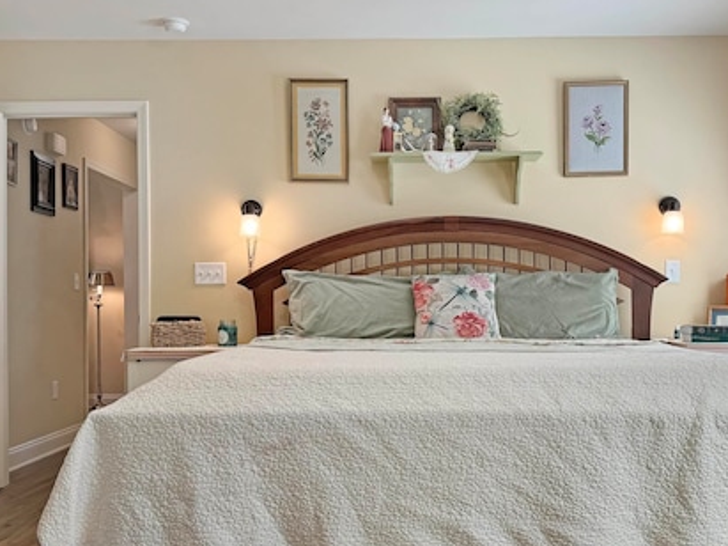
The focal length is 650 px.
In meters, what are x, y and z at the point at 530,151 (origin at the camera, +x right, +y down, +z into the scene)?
(0.94, -0.68, 3.67)

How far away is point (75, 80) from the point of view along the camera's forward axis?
3910mm

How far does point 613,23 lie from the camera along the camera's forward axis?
358 centimetres

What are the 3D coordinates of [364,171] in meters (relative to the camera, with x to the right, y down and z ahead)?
(0.01, -0.58, 3.81)

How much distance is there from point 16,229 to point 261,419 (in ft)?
10.8

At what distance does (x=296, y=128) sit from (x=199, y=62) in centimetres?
68

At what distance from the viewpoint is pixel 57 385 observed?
4607 millimetres

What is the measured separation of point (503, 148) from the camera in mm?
3733

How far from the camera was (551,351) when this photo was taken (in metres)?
2.37

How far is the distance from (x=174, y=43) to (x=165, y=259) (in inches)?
48.6

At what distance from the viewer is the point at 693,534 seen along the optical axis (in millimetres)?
1538

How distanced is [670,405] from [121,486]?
4.60 ft

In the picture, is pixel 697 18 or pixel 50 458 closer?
pixel 697 18

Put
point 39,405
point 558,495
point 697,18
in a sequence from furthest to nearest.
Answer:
point 39,405 → point 697,18 → point 558,495

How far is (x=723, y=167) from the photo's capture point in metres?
3.66

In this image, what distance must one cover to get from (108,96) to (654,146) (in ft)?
10.3

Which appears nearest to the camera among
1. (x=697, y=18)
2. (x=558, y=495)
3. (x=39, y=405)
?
(x=558, y=495)

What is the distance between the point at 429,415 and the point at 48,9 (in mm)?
3088

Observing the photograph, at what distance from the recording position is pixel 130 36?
3.85 m

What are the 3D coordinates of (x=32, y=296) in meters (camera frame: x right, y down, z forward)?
(-2.16, 0.17, 4.40)

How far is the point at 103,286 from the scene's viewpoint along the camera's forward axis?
641 cm
